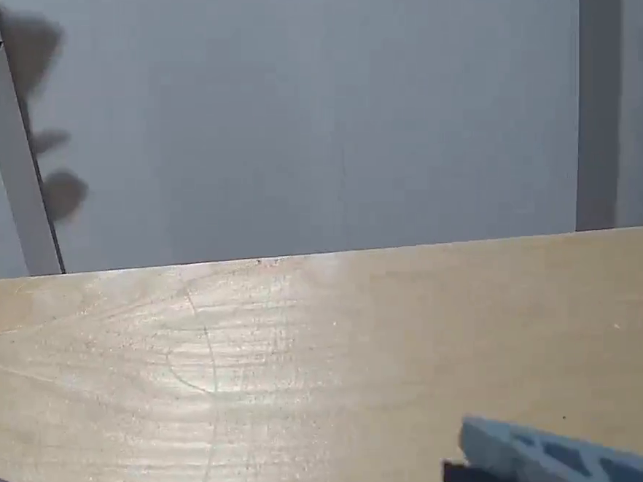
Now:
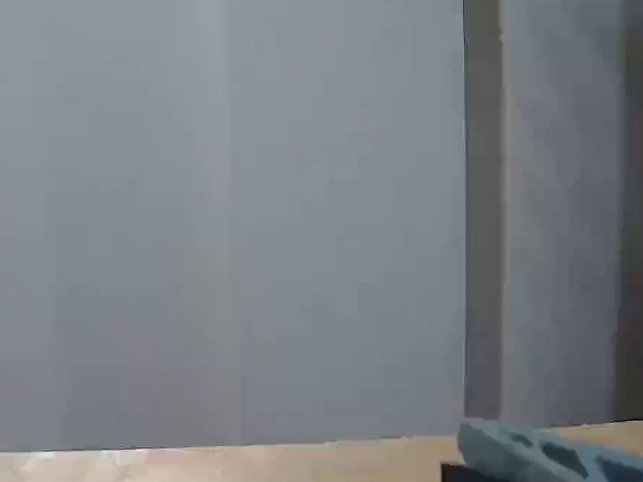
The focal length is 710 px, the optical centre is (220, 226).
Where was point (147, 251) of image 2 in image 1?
[236, 65]
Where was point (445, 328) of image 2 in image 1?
[554, 124]
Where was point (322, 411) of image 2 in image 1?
[425, 215]
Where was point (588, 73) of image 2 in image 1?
out of view
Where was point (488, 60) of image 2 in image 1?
out of view
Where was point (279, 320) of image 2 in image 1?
[376, 125]
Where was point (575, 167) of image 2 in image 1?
out of view
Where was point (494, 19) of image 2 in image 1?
out of view
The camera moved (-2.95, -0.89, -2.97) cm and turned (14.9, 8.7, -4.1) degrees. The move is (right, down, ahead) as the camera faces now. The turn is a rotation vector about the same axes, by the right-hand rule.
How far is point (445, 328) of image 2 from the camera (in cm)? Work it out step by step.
In image 1: (554, 124)
Lens distortion: too large to triangulate
Depth by eye ≈ 157.9 cm
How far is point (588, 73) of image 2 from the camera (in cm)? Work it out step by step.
In image 1: out of view, so can't triangulate
Depth by eye ≈ 168.6 cm
